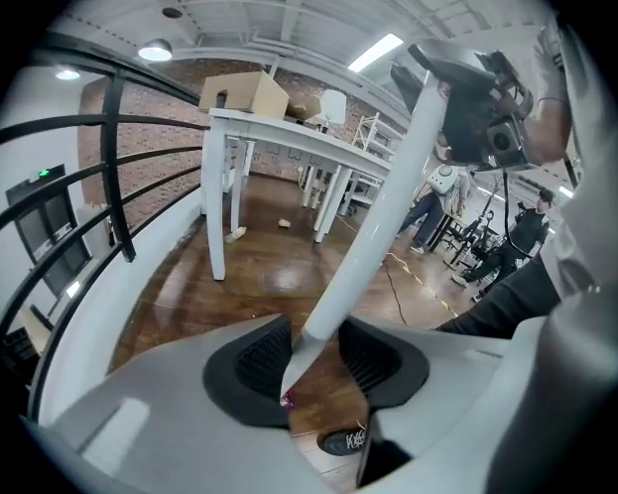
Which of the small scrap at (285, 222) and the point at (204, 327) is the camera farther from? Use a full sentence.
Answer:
From the camera's viewpoint, the farther of the small scrap at (285, 222) and the point at (204, 327) is the small scrap at (285, 222).
